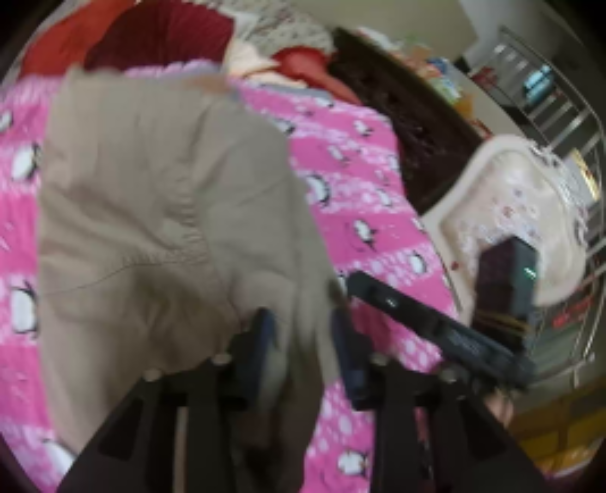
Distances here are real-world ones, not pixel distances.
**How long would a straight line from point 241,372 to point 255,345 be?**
Approximately 1.7 centimetres.

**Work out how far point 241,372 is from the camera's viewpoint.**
About 7.4 centimetres from the camera.

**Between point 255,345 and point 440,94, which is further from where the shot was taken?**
Point 440,94 is farther.

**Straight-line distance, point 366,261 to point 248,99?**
Somewhere around 33.3 centimetres.

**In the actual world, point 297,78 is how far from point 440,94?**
roughly 49.4 centimetres

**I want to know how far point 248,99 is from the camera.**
Depth: 32.4 centimetres.

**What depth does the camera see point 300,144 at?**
It's 33.5 centimetres away.

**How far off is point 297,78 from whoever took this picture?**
That's 52.0 centimetres.

